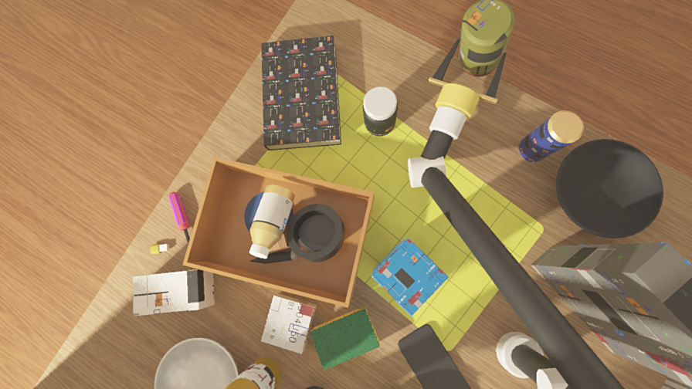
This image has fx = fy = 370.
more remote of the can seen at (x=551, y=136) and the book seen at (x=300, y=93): book
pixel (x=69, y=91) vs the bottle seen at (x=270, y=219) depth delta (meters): 1.075
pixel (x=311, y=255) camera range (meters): 0.629
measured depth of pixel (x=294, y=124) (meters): 0.721
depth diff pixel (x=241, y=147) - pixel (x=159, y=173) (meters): -0.838
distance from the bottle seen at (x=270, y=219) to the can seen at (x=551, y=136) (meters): 0.468
